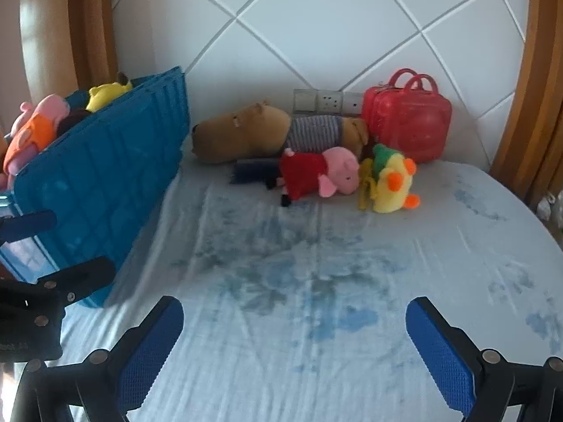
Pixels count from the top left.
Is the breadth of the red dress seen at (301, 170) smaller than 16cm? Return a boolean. true
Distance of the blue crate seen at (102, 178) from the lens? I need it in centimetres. Somewhere near 34.1cm.
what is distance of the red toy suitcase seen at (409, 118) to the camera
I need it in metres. It's about 0.665m away.
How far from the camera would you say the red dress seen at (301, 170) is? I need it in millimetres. Somewhere near 620mm.
